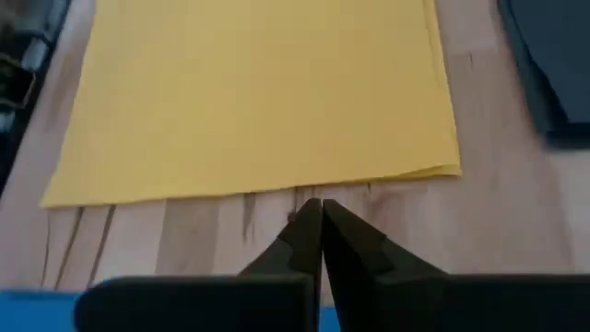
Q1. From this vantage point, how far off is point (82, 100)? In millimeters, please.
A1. I'd estimate 277 mm.

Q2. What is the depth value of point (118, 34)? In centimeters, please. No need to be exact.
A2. The camera is 30 cm from point (118, 34).

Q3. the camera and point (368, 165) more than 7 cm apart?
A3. Yes

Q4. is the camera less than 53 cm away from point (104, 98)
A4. Yes

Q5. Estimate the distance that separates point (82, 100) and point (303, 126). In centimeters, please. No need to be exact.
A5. Roughly 22 cm in a straight line.

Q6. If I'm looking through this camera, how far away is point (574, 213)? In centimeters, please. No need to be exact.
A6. Around 13 cm.

